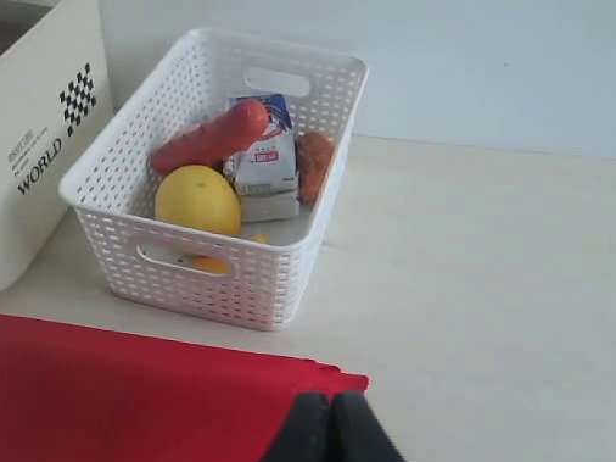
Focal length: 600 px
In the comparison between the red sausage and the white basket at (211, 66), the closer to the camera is the red sausage.
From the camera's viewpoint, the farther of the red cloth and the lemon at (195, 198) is the lemon.
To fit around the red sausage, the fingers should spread 26 millimetres.
